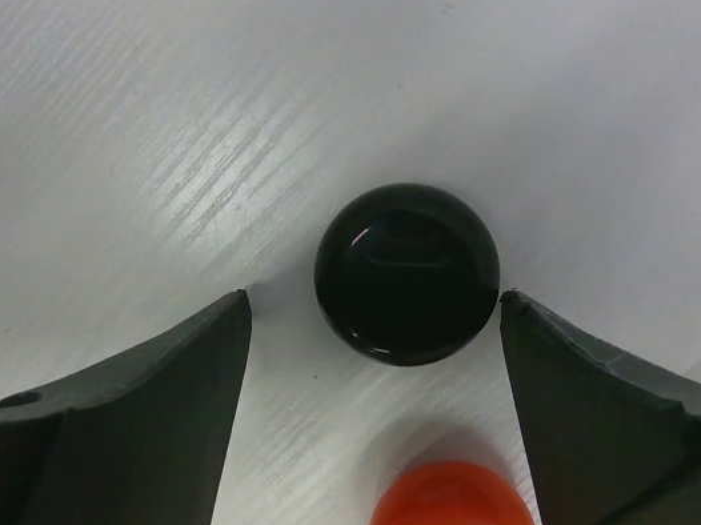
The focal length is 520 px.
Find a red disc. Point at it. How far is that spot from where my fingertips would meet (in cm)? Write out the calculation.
Where the fingertips would meet: pixel (374, 301), depth ≈ 14.9 cm
Red disc: pixel (453, 511), depth ≈ 14.4 cm
Forward = object depth − fingertip depth = 14.4 − 14.9 = -0.5 cm
Right of the fingertips ≈ 2.2 cm
Down from the fingertips ≈ 5.8 cm
Total distance = √(forward² + right² + down²) = √((-0.5)² + 2.2² + 5.8²) = 6.2 cm
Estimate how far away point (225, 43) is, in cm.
14.3
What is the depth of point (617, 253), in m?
0.150
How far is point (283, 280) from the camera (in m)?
0.152
